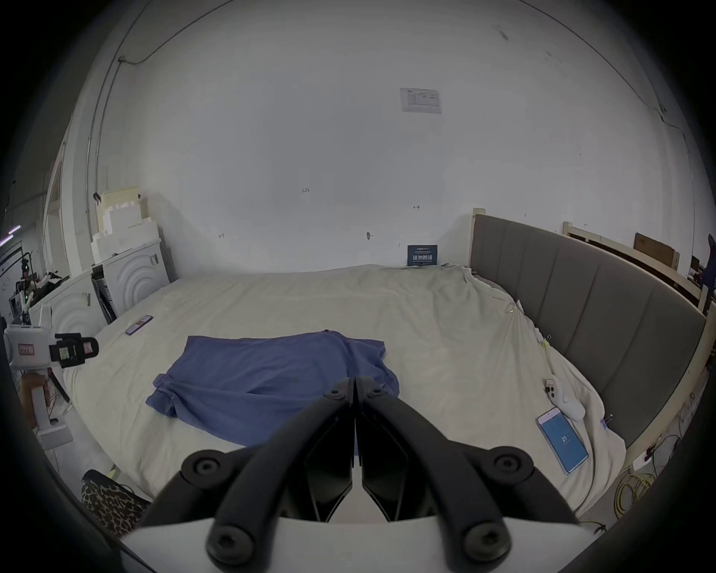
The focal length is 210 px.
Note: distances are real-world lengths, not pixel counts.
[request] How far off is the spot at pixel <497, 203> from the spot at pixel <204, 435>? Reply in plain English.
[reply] Estimated: 159.9 centimeters.
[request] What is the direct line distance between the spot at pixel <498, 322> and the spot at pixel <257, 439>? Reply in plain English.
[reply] ~70.1 centimeters
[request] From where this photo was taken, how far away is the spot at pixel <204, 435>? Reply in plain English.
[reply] Approximately 29.1 centimeters.
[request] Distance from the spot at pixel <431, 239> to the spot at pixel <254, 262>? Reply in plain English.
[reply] Roughly 112.4 centimeters in a straight line.
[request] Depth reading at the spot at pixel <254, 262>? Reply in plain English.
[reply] 128.5 centimeters or so.
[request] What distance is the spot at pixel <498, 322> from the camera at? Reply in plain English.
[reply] It's 56.1 centimeters away.
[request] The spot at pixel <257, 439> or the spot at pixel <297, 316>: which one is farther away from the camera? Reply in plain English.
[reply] The spot at pixel <297, 316>, I'd say.
